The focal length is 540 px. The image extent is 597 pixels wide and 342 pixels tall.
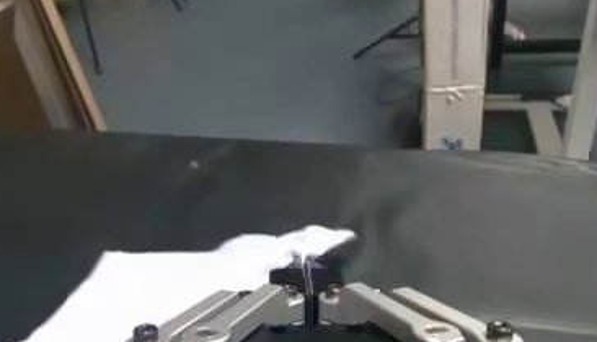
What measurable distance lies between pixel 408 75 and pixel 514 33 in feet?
1.536

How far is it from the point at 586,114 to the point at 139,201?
46.11 inches

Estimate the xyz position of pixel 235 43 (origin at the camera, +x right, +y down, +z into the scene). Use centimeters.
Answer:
(-31.0, -62.6, 259.3)

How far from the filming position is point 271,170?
0.376m

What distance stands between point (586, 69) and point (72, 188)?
3.768 ft

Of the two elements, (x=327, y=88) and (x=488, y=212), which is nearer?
(x=488, y=212)

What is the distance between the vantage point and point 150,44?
2729 millimetres

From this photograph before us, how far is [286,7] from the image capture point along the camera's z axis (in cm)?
289.0

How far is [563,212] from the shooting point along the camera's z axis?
1.026 ft

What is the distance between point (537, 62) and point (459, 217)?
1.997 meters

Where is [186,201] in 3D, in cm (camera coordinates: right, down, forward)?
(-7.6, 2.0, 36.1)

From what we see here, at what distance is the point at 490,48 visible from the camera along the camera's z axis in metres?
2.042

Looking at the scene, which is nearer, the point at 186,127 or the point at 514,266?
the point at 514,266

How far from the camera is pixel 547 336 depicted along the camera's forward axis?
0.830 ft

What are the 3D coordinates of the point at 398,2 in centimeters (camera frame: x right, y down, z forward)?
(51.4, -87.1, 275.0)

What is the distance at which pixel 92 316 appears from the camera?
0.284m

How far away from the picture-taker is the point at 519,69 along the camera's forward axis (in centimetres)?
206.4

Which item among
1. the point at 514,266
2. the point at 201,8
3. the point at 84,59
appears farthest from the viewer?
the point at 201,8

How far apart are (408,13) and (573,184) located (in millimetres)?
2446

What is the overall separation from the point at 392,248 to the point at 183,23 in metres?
2.825

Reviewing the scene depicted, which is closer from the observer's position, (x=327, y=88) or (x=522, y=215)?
(x=522, y=215)

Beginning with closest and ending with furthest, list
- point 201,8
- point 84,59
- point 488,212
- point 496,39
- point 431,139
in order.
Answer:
1. point 488,212
2. point 431,139
3. point 496,39
4. point 84,59
5. point 201,8

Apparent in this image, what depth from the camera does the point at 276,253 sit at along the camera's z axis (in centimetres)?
30.5
